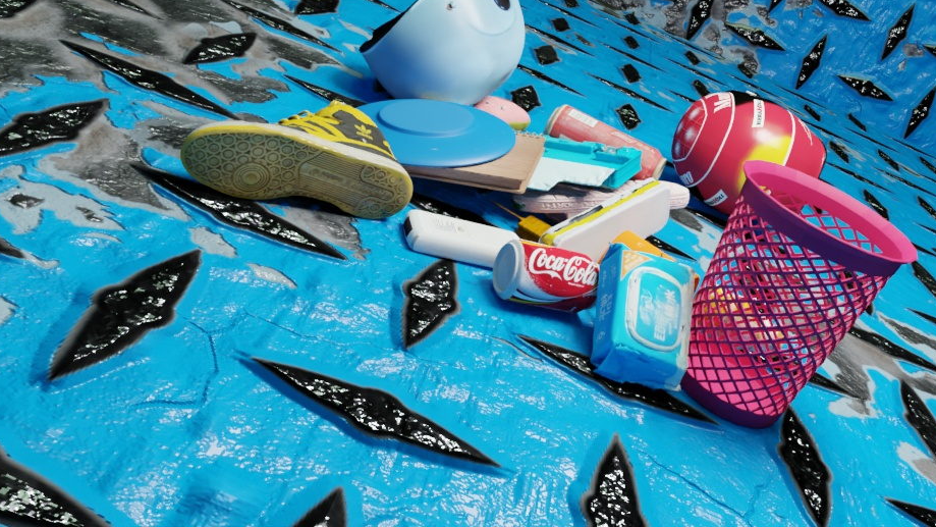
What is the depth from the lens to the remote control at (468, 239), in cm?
101.4
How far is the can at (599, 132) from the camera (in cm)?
130.5
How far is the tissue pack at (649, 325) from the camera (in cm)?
93.7
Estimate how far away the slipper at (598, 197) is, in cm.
120.1
